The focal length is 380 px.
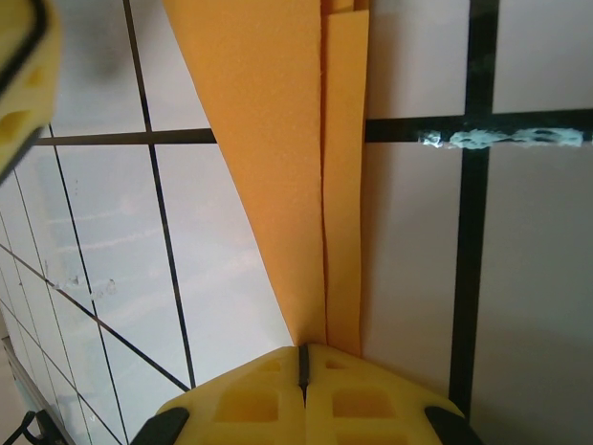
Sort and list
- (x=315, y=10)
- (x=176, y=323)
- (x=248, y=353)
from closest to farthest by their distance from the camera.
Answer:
(x=315, y=10) → (x=248, y=353) → (x=176, y=323)

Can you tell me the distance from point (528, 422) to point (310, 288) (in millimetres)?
45

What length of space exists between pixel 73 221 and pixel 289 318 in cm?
16.3

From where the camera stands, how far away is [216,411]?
64 mm

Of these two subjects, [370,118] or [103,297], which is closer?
[370,118]

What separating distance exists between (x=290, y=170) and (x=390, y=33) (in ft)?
0.099

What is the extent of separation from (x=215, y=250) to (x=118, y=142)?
0.062 m

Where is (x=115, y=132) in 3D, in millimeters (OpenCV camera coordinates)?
(-66, -33, 138)

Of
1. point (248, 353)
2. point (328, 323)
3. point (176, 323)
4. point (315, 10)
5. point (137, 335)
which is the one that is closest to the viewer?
point (315, 10)

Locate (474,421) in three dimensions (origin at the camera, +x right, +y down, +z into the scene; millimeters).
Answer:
(33, 37, 68)

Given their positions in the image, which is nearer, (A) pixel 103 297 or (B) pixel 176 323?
(B) pixel 176 323

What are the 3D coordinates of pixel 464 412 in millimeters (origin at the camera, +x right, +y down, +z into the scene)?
(31, 36, 69)

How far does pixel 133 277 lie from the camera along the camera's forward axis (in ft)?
0.527

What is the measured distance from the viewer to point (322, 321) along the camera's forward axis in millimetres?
83

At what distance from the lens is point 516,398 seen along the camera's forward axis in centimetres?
6.2

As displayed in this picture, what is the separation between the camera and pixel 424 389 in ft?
0.231

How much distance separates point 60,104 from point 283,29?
0.146 meters

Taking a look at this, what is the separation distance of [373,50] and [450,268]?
3.9cm

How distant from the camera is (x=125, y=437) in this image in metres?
0.239

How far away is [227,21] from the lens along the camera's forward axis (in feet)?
0.241

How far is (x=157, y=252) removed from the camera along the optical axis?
0.139 meters

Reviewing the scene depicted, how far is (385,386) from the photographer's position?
7.0 cm
